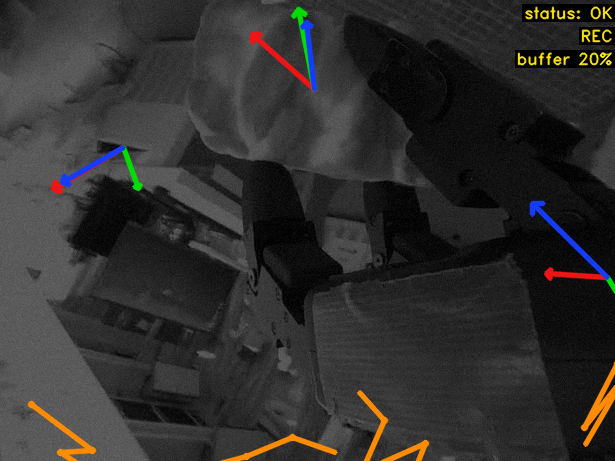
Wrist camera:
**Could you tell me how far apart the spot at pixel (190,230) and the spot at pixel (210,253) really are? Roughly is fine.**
14 cm

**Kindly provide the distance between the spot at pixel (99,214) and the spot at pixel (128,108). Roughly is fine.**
48 cm

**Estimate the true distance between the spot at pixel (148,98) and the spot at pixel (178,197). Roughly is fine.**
52 cm

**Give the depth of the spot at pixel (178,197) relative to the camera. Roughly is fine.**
137 cm

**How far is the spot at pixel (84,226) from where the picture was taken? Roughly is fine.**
153 cm

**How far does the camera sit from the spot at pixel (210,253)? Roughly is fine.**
169 cm

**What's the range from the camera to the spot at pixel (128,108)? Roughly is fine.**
162 cm

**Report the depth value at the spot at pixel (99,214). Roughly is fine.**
155 cm

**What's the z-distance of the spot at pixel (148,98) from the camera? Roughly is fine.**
157 cm

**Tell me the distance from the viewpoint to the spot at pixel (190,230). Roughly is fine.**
165 cm

